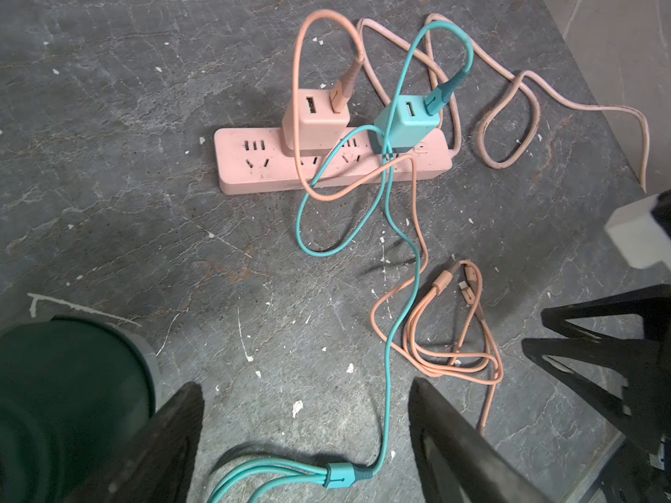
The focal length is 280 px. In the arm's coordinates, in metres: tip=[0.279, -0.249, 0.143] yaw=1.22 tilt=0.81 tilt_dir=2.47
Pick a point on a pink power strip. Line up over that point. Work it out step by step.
Pink power strip: at (254, 166)
Spot straight below the gripper: (252, 362)
Offset right in the picture ~ -0.009 m
Offset up in the picture ~ 0.137 m
Picture right, in the arm's axes = (cos(yaw), sin(yaw)) = (cos(1.22), sin(1.22)) = (0.344, 0.939)
Picture up, in the arm's axes = (-sin(yaw), cos(yaw)) = (-0.939, 0.344)
Move = offset right * picture right + offset up * picture up = -0.009 * (0.344, 0.939) + 0.137 * (-0.939, 0.344) = (-0.132, 0.039) m
New position = tip + move = (0.279, -0.249) + (-0.132, 0.039) = (0.147, -0.210) m
Length of the move = sqrt((-0.132)**2 + 0.039**2) = 0.138 m
Lined up before moving (within 0.02 m)? 0.138 >= 0.02, so no
